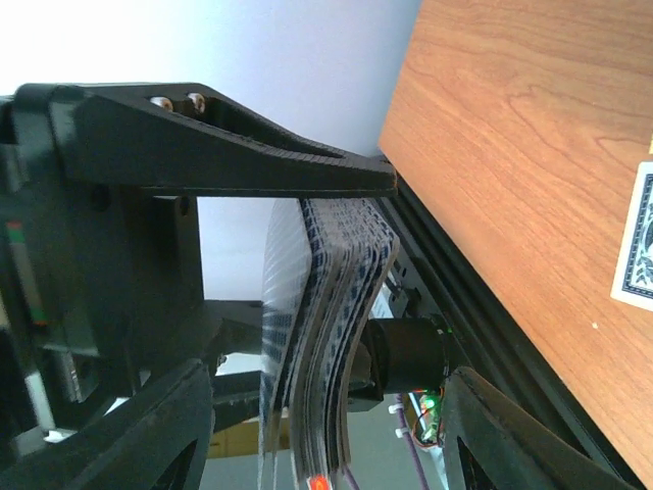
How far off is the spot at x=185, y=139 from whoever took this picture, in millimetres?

Looks like 89 millimetres.

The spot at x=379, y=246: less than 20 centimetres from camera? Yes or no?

Yes

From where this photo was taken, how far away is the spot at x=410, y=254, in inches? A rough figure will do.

Maybe 16 inches.

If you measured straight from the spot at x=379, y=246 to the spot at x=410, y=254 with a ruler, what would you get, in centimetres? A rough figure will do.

roughly 35 centimetres

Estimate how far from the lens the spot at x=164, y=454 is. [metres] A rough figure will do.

0.07 metres from the camera.

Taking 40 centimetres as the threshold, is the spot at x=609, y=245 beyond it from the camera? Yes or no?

No

